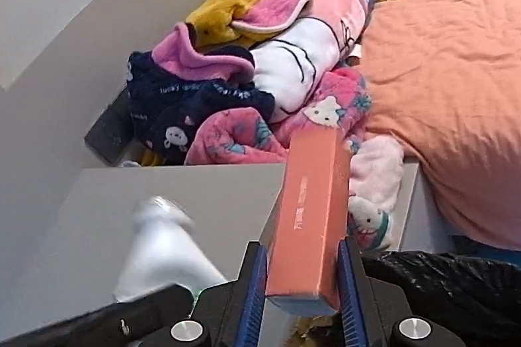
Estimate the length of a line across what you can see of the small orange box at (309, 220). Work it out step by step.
Physical size ≈ 2.2 cm
Opposite edges: (277, 217), (345, 224)
Size in the image = √((345 - 277)² + (224 - 217)²) = 68 px
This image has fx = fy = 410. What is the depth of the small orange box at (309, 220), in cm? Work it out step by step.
Distance from the camera = focal length × physical size / size in the image = 410 × 2.2 / 68 = 13.3 cm
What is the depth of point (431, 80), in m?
0.82
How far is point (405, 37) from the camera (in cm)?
96.9
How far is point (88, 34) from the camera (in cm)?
70.4
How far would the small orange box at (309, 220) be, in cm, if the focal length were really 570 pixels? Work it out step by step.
Distance from the camera = focal length × physical size / size in the image = 570 × 2.2 / 68 = 18.4 cm
